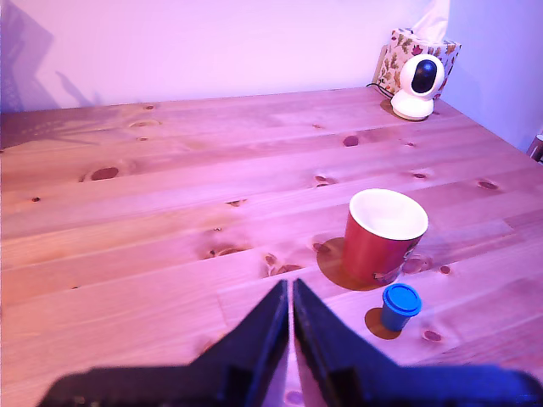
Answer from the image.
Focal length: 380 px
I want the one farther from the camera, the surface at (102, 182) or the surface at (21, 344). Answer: The surface at (102, 182)
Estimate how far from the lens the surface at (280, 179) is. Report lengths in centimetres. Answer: 59.1 cm
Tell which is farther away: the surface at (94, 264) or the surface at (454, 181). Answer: The surface at (454, 181)
